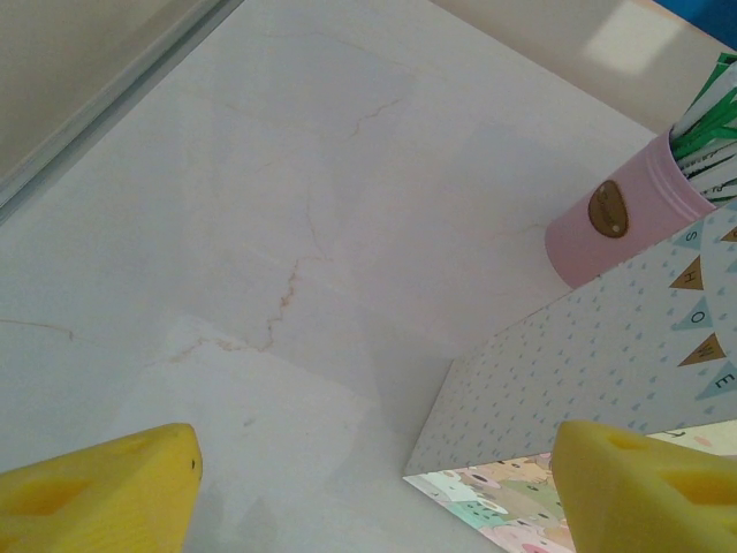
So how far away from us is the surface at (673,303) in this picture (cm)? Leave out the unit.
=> 18.8
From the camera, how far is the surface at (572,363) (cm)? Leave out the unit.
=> 22.3
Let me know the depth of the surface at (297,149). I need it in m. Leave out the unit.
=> 0.437
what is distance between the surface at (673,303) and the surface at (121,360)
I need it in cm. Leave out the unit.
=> 32.4
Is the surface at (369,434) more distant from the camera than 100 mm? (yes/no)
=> yes
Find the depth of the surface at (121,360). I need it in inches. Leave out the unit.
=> 12.1
